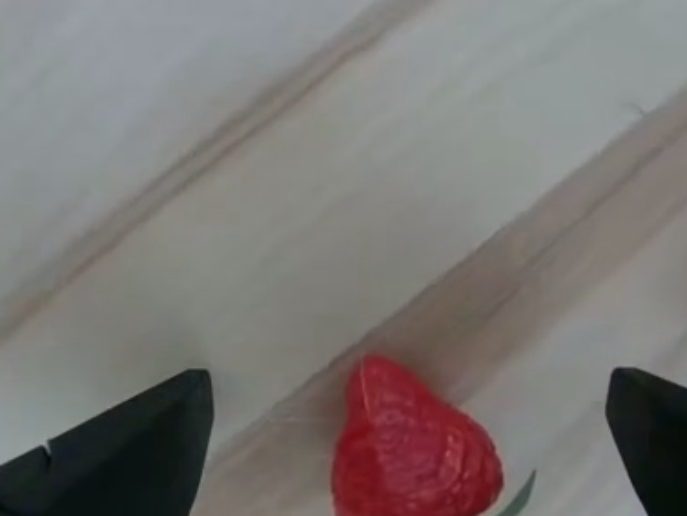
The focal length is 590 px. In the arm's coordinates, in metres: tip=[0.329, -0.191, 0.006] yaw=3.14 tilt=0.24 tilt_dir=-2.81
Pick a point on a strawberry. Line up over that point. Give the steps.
Strawberry: at (407, 454)
Where the gripper would land: (416, 399)
Gap right in the image ≈ -0.005 m
Gap up in the image ≈ -0.004 m
Image right, in the arm's axes = (cos(yaw), sin(yaw)) = (cos(3.14), sin(3.14)) = (-1.000, 0.002)
Image up, in the arm's axes = (-sin(yaw), cos(yaw)) = (-0.002, -1.000)
Move = gap right × image right + gap up × image up = -0.005 × (-1.000, 0.002) + (-0.004) × (-0.002, -1.000) = (0.005, 0.004) m
New position = tip + move = (0.329, -0.191) + (0.005, 0.004) = (0.334, -0.187) m
Distance to move = √(0.005² + 0.004²) = 0.006 m
Lined up before the move (within 0.02 m)? 0.006 < 0.02, so yes
